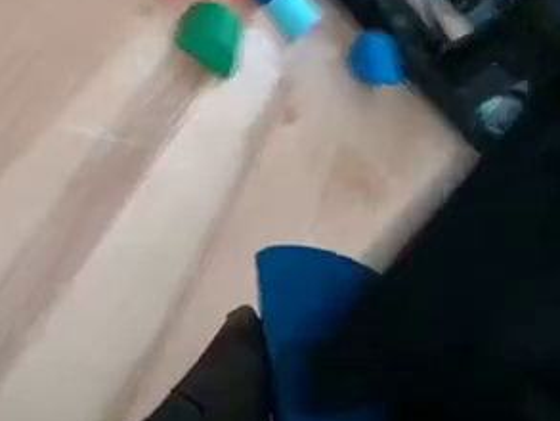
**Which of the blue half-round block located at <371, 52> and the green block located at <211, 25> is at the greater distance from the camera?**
The blue half-round block

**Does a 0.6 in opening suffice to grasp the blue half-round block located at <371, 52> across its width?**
No

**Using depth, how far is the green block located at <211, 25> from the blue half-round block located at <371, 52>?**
About 6 in

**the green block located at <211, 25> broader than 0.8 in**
Yes

